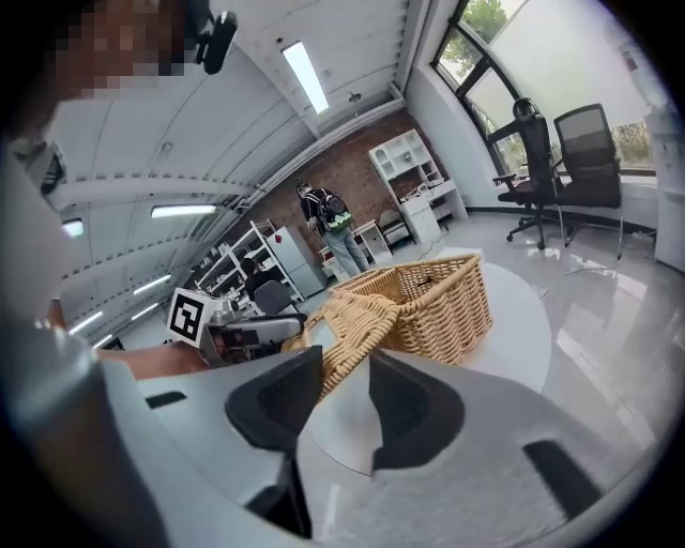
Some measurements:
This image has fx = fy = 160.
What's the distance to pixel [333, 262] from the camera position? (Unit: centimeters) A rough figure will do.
Approximately 303cm.
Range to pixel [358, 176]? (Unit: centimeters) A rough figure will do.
Its depth is about 301cm.
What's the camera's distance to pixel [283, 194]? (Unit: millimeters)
Pixel [283, 194] sits about 3335mm away.
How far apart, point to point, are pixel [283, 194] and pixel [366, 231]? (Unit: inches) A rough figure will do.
Approximately 81in.
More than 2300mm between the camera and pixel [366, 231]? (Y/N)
Y.
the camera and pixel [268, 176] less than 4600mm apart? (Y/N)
Y.
